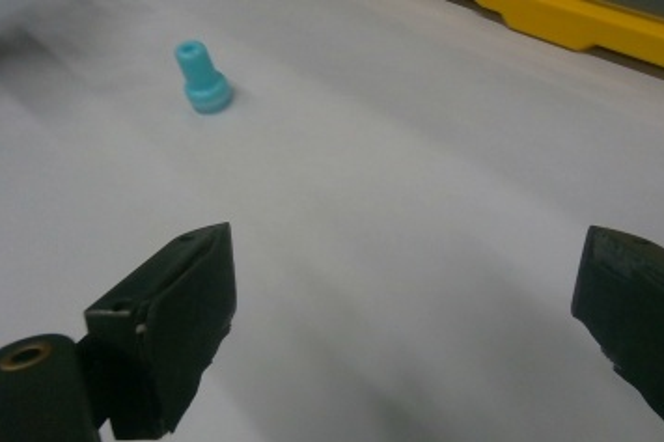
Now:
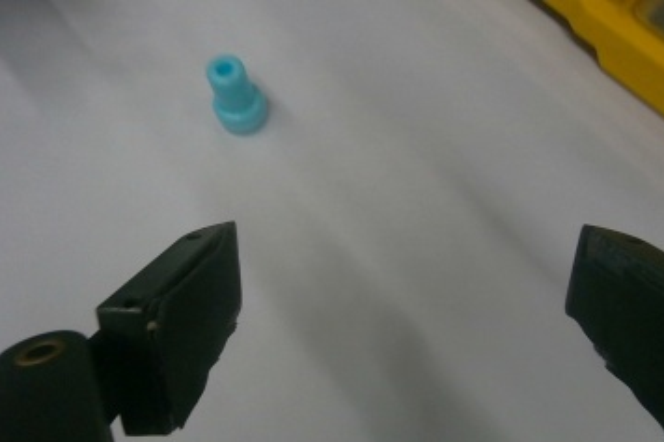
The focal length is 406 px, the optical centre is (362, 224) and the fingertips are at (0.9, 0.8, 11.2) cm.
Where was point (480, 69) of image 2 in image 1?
[408, 43]
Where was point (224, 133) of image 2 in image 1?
[194, 114]
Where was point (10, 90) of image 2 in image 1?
[14, 116]
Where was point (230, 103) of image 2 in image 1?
[197, 82]
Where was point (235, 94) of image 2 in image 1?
[201, 75]
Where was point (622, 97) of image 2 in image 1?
[531, 43]
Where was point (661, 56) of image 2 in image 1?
out of view
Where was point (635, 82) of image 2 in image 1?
[537, 28]
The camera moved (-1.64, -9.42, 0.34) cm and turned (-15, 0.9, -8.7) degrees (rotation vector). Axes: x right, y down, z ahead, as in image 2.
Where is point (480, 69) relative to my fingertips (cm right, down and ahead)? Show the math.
Match in image 1: (408, 43)
Lens distortion: small
Without the rotation = (408, 43) rotated by (15, -0.9, 8.7) degrees = (449, -93)
Disparity in y = -93 - 69 = -162 px
Pixels from centre = -93 - 224 = -317 px
Depth = (focal length · move down - pixels from centre · move ahead) / disparity = (406 · (-9.42) - (-317) · 0.34) / (-162) = (-3824.52 - (-107.78)) / (-162) = -3716.74 / (-162) = 22.9 cm
Right of the camera = (x - centre x) · depth / focal length = (480 - 362) · 22.9 / 406 = 6.7 cm
Down from the camera = (y - centre y) · depth / focal length = (69 - 224) · 22.9 / 406 = -8.7 cm
Offset = (right, down, depth) - fingertips = (6.7, -8.7, 22.9) - (0.9, 0.8, 11.2) = (5.8, -9.5, 11.7) cm
Is that point where the fingertips would close? no
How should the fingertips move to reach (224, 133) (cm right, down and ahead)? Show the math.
Match in image 1: (194, 114)
Lens distortion: small
Without the rotation = (194, 114) rotated by (15, -0.9, 8.7) degrees = (195, -42)
Disparity in y = -42 - 133 = -175 px
Pixels from centre = -42 - 224 = -266 px
Depth = (focal length · move down - pixels from centre · move ahead) / disparity = (406 · (-9.42) - (-266) · 0.34) / (-175) = (-3824.52 - (-90.44)) / (-175) = -3734.08 / (-175) = 21.3 cm
Right of the camera = (x - centre x) · depth / focal length = (224 - 362) · 21.3 / 406 = -7.2 cm
Down from the camera = (y - centre y) · depth / focal length = (133 - 224) · 21.3 / 406 = -4.8 cm
Offset = (right, down, depth) - fingertips = (-7.2, -4.8, 21.3) - (0.9, 0.8, 11.2) = (-8.1, -5.6, 10.1) cm
Is that point where the fingertips would close? no
